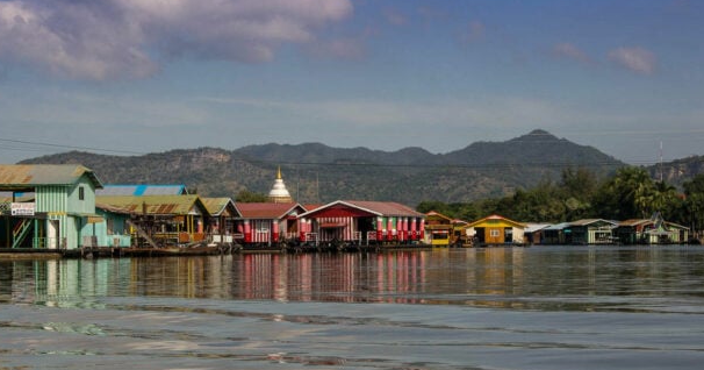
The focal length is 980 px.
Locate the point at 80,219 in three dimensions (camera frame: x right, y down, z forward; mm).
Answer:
(-20527, 2587, 74893)

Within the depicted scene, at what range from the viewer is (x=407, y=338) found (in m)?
16.0

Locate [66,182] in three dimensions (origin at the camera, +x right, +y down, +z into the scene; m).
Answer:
(-20.67, -0.22, 71.71)

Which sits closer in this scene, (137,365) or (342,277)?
(137,365)

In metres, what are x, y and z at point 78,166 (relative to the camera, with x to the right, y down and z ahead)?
(-20.51, -1.36, 74.12)

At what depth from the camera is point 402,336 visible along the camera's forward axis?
1613 centimetres

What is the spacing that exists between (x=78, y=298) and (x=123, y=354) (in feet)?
40.9

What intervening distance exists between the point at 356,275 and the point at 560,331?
85.0ft

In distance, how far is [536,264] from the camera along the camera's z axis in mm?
55724

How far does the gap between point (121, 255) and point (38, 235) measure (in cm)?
610

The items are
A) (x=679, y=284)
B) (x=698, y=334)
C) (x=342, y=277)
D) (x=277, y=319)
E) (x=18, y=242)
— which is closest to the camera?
(x=698, y=334)

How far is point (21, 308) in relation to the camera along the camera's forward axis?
22560mm

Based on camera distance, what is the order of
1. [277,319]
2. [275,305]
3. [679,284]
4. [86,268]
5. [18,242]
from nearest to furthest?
[277,319], [275,305], [679,284], [86,268], [18,242]

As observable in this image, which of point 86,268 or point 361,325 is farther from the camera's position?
point 86,268

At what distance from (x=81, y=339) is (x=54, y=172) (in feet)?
197

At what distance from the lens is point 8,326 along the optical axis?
60.5 ft

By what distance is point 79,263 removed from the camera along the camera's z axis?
59.2 m

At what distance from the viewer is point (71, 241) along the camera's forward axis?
2874 inches

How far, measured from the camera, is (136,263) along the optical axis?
5998 cm

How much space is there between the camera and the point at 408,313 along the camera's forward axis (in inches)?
815

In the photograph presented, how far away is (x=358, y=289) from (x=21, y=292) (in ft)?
32.6

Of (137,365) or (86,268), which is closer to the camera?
(137,365)

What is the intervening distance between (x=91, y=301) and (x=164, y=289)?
5.87 meters
